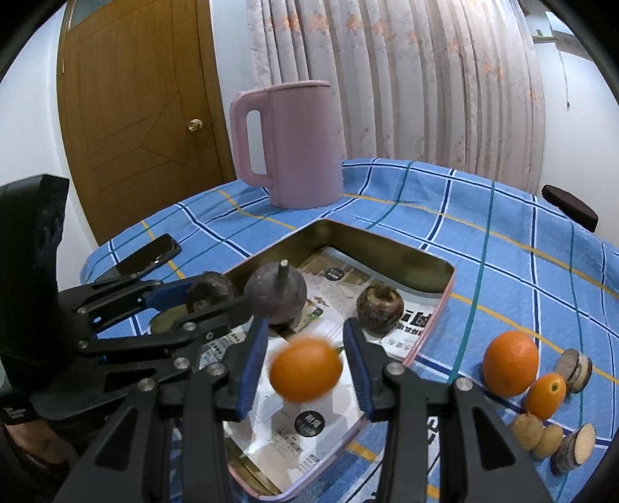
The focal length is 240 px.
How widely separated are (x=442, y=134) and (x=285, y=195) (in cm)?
120.4

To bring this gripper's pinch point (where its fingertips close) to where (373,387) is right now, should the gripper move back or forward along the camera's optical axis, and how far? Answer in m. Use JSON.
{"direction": "back", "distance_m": 0.062}

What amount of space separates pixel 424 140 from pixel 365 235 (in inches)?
46.28

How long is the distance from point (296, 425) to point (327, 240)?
18.8cm

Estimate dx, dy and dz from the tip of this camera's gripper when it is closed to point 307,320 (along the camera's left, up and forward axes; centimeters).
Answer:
(-0.3, -1.1, 6.6)

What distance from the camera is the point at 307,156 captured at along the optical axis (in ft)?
1.136

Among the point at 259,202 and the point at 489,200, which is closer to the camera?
the point at 489,200

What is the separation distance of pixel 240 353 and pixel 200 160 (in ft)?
3.469

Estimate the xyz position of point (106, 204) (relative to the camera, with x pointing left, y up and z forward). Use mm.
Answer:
(865, 264, 753)

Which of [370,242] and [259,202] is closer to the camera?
[370,242]

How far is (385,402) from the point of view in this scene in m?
0.062

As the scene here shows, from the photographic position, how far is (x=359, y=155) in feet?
3.239

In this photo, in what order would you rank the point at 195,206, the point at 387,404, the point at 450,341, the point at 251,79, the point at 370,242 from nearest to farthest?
the point at 387,404
the point at 450,341
the point at 370,242
the point at 195,206
the point at 251,79

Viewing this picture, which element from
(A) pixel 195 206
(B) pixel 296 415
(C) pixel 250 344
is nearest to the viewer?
(C) pixel 250 344

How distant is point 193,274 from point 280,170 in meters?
0.216

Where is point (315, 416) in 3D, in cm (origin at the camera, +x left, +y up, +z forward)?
(-0.9, -9.6, 12.7)

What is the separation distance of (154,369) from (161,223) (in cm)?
36.3

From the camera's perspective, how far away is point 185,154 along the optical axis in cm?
86.7

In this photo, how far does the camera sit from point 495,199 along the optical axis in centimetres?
26.0

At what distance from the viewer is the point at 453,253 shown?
0.795 ft

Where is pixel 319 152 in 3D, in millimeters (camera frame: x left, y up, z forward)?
(-27, 178, 346)

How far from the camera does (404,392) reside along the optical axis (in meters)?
0.060

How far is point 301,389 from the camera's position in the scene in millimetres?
92

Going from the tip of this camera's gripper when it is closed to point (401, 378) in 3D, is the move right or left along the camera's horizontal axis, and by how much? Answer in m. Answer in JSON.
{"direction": "right", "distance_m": 0.032}

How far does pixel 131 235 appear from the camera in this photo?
0.342 m

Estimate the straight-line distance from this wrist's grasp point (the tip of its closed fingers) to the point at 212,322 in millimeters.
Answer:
52

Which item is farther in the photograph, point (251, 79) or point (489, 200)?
point (251, 79)
